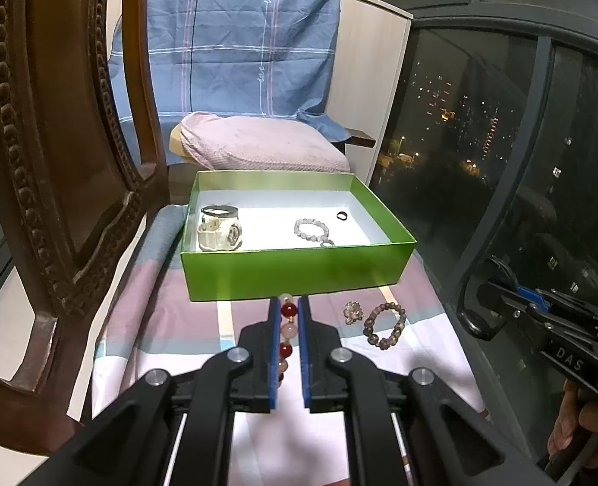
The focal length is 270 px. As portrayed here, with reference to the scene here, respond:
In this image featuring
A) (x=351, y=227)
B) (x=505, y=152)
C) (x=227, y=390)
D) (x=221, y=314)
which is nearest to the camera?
(x=227, y=390)

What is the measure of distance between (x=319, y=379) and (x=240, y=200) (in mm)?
393

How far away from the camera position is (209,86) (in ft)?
2.84

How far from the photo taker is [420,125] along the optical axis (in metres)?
1.02

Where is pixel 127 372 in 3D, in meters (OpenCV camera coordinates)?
(-0.149, 0.116, 0.177)

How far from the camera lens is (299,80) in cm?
94.6

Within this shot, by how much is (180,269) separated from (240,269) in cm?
10.3

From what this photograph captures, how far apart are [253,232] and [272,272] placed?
13.6cm

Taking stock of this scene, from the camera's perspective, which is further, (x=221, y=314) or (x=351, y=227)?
(x=351, y=227)

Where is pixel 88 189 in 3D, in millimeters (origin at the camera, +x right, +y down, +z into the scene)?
(-185, -46, 175)

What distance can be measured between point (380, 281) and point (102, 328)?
32.6 centimetres

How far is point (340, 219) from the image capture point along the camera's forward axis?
1.524 ft

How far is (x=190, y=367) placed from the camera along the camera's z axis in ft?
0.70

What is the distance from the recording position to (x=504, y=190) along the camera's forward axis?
607mm

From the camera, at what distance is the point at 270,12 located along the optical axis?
751 mm

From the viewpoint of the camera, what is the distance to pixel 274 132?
60.4cm

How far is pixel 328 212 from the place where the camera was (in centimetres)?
47.8

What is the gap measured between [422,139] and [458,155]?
0.24 meters

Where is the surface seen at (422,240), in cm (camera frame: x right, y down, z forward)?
(53.0, -1.0, 105.3)

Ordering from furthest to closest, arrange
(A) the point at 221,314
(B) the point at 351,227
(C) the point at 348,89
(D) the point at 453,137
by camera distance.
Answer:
(C) the point at 348,89
(D) the point at 453,137
(B) the point at 351,227
(A) the point at 221,314

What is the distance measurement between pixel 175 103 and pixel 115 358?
96.2cm

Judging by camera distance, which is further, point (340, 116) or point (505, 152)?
point (340, 116)

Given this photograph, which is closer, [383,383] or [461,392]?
[383,383]
